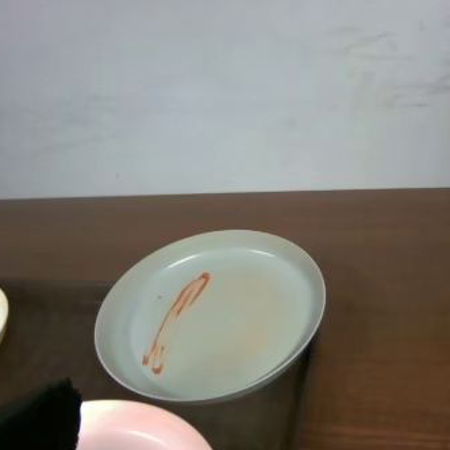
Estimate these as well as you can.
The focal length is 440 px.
Question: How much do the fingers need to go left or right to get in line with the white plate at (210, 316)?
Answer: Left: 67 millimetres.

Question: Where does the brown tray at (43, 354) sit laterally compared with the fingertips?
Answer: Left: 206 millimetres.

Question: Looking down the gripper's axis, how far ahead of the tips is the white plate at (210, 316)?
Answer: 249 millimetres.

Question: how much further forward from the jaw tips to the brown tray at (43, 354)
Answer: 222 millimetres.

